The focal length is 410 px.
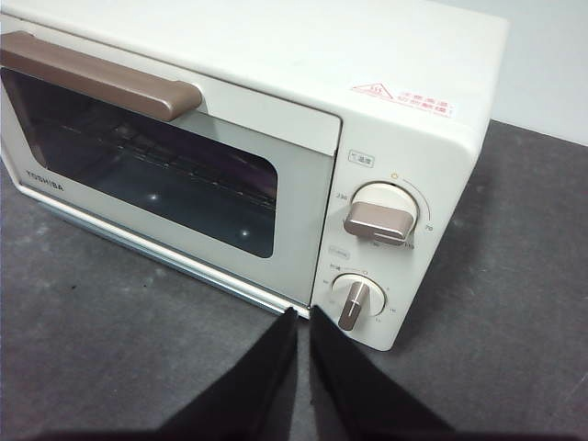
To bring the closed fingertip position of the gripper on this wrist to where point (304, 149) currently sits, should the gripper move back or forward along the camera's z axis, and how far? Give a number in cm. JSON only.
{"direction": "forward", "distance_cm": 9.8}

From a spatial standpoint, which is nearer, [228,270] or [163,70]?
[163,70]

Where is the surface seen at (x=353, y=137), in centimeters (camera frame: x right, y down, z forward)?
(2.5, -4.0, 20.3)

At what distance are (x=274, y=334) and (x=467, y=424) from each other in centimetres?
26.1

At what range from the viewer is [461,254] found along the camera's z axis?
0.421m

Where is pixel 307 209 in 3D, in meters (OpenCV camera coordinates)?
(0.004, -0.006, 0.248)

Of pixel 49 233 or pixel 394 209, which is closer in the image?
pixel 394 209

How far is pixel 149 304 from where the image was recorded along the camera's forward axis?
343 mm

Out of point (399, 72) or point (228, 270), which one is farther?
point (228, 270)

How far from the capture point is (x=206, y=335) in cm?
32.7

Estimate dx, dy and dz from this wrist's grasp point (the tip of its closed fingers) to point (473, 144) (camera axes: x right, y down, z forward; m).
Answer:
(0.075, -0.063, 0.061)

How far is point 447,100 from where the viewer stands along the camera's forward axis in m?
0.209

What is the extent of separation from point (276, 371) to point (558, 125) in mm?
680

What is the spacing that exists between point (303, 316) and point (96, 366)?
153mm

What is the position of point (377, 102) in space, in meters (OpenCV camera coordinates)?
(0.036, -0.056, 0.199)

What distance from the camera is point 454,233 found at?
0.443 m

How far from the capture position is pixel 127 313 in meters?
0.335

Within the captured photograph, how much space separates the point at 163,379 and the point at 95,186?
0.547ft

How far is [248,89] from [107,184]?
187mm

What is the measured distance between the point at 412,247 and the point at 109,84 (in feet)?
0.593

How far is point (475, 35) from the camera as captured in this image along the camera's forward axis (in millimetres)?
288

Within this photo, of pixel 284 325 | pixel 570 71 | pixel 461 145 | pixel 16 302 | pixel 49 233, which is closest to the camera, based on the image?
pixel 284 325

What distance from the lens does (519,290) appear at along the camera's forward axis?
0.392 metres

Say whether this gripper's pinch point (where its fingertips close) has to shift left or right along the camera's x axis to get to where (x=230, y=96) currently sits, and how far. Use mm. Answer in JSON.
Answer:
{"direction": "left", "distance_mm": 39}

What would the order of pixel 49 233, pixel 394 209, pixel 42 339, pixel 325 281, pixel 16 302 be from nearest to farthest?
pixel 394 209, pixel 325 281, pixel 42 339, pixel 16 302, pixel 49 233

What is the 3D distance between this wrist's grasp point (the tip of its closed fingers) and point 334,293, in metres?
0.156

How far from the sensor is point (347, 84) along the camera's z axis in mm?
212
